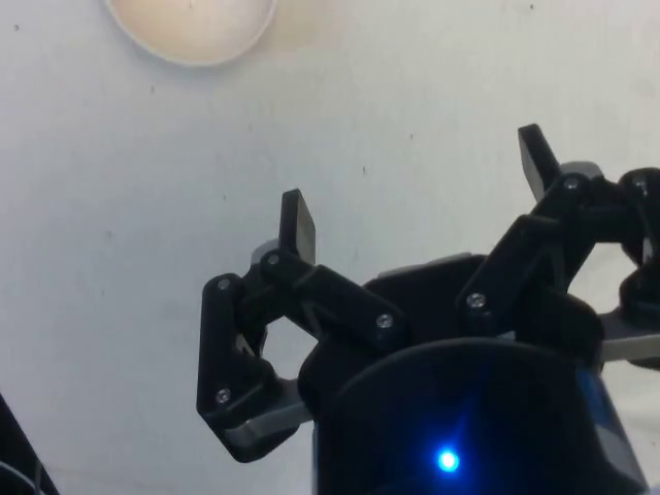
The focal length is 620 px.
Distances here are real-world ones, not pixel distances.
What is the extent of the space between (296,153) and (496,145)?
170 mm

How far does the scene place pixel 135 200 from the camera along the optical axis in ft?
1.850

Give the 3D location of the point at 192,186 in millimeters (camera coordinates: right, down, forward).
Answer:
(-124, -64, 556)

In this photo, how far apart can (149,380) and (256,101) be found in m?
0.338

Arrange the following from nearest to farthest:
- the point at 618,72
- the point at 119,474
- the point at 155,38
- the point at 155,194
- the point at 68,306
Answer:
the point at 155,38 < the point at 618,72 < the point at 155,194 < the point at 68,306 < the point at 119,474

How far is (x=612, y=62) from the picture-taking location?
0.495 m

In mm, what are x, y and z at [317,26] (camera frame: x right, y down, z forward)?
(-12, -178, 482)

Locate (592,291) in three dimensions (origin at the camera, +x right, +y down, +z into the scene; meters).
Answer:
(0.252, 0.032, 0.613)

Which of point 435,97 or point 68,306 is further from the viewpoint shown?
point 68,306

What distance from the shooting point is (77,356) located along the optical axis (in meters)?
0.664

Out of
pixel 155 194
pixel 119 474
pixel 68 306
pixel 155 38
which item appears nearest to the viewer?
pixel 155 38

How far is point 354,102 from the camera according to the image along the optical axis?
20.25 inches

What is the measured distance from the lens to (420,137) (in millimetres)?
530

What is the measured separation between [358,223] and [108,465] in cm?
44.4

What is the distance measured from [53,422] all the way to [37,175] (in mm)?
313

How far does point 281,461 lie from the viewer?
755 millimetres

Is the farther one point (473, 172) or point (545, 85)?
point (473, 172)

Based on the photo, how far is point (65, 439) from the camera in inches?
28.93

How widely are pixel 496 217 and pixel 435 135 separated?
100mm

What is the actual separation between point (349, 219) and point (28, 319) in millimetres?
342

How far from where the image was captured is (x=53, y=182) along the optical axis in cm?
55.5

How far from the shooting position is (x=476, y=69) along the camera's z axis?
0.499 metres

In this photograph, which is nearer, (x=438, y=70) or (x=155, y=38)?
(x=155, y=38)
